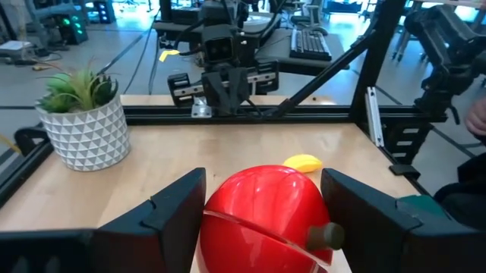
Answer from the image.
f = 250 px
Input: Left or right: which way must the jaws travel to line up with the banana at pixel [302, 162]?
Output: right
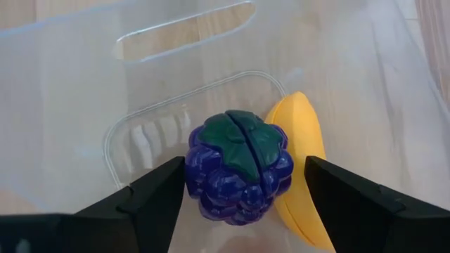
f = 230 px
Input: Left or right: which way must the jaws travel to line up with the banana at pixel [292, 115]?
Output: right
